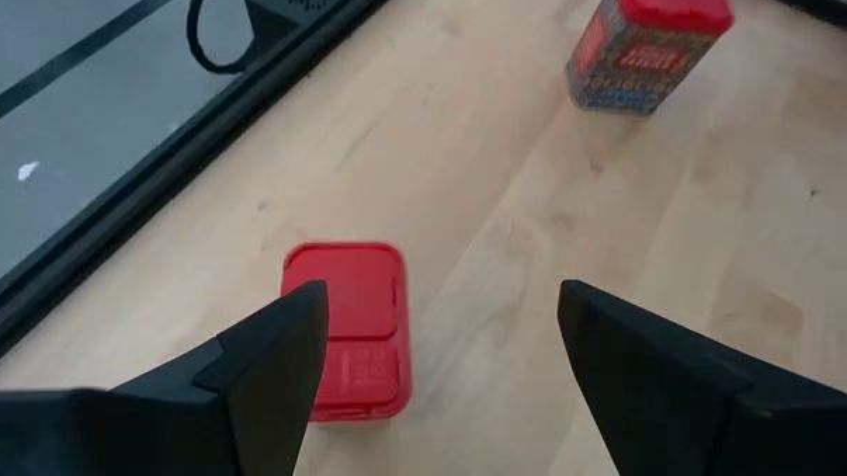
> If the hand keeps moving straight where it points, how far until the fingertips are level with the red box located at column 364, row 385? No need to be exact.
The approach-axis offset between the TCP and the red box located at column 364, row 385 is 3 centimetres.
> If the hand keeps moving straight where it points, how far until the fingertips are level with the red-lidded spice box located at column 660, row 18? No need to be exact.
The approach-axis offset between the TCP and the red-lidded spice box located at column 660, row 18 is 19 centimetres.
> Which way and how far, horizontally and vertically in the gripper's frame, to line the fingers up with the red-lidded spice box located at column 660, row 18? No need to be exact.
The sideways and vertical offset from the gripper's axis to the red-lidded spice box located at column 660, row 18 is 14 centimetres right and 8 centimetres up.
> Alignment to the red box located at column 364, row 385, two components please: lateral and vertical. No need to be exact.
The alignment correction needed for the red box located at column 364, row 385 in the gripper's frame is 2 centimetres left and 5 centimetres down.
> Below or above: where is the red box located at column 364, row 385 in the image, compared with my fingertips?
In the image, the red box located at column 364, row 385 is below the fingertips.
